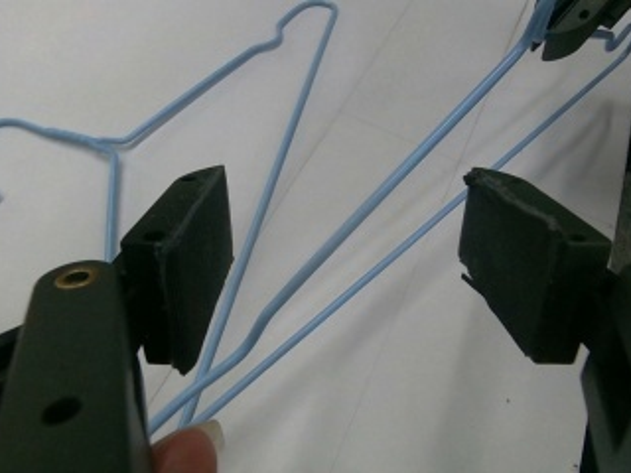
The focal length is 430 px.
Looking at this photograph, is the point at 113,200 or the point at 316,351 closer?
the point at 316,351

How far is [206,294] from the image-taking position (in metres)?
0.093

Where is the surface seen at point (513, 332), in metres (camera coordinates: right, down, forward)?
(0.042, 0.020, 0.090)

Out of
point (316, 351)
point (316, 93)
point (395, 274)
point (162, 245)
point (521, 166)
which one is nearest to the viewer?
point (162, 245)

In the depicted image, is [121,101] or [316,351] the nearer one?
[316,351]

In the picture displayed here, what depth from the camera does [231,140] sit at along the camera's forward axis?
0.949ft

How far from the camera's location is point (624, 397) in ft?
0.217

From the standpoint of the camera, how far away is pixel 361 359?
225mm

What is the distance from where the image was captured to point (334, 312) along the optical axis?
9.31 inches

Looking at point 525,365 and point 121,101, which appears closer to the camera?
point 525,365

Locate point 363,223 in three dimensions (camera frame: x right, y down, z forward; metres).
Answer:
(0.030, -0.008, 0.265)

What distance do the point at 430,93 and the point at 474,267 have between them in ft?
0.822

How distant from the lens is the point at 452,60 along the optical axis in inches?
13.47

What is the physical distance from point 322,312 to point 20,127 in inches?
9.25

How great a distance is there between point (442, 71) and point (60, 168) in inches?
11.14

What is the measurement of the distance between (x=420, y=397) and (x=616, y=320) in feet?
0.532

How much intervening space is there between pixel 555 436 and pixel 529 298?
17.3 cm

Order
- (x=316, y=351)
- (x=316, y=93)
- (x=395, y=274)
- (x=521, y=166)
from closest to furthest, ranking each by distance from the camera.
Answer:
1. (x=316, y=351)
2. (x=395, y=274)
3. (x=521, y=166)
4. (x=316, y=93)

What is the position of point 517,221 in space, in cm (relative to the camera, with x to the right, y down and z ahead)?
(4.2, -0.3, 8.8)

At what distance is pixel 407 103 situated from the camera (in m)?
0.317

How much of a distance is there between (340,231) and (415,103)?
0.421 feet

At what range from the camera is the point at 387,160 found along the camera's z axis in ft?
0.952

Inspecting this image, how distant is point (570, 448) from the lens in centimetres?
21.0
